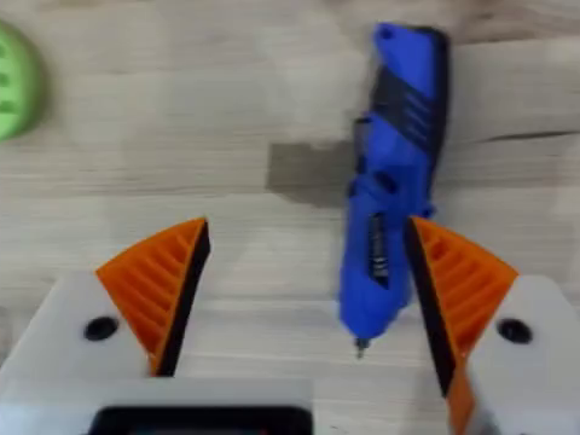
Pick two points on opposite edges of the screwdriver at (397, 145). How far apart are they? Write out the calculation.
Physical size ≈ 21.1 cm
Edges: (366, 347), (416, 28)
Apparent size = √((416 − 366)² + (347 − 28)²) = 323 px
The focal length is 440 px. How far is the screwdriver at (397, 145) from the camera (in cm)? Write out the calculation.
Distance = focal length × physical size / apparent size = 440 × 21.1 / 323 = 28.7 cm
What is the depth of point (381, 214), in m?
0.271
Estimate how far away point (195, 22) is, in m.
0.298
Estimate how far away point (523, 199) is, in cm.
29.5
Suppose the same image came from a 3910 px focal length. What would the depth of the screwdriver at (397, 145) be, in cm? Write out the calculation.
Distance = focal length × physical size / apparent size = 3910 × 21.1 / 323 = 255.4 cm
